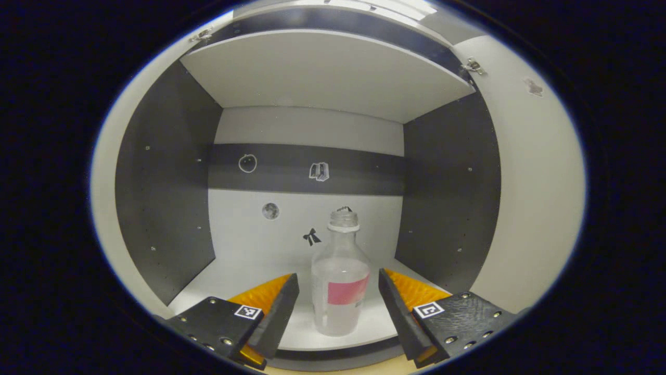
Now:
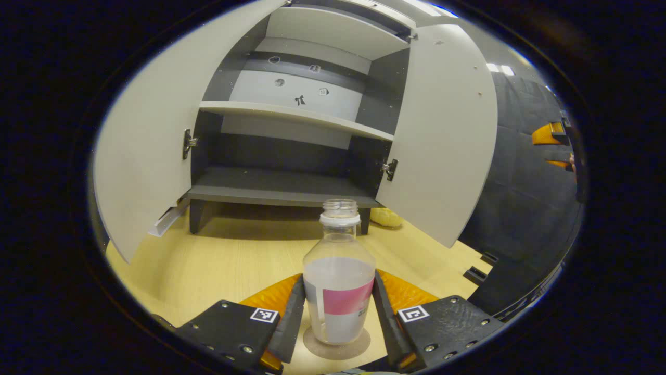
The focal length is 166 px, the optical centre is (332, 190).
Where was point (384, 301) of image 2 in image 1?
on the gripper
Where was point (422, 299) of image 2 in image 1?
on the gripper
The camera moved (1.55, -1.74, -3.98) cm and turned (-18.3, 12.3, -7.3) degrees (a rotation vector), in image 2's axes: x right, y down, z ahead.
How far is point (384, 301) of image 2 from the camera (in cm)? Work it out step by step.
Same point in image 1: it moves with the camera, so can't triangulate
Estimated depth ≈ 9.3 cm
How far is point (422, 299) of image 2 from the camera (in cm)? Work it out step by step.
Same point in image 1: it moves with the camera, so can't triangulate
Estimated depth ≈ 8.5 cm
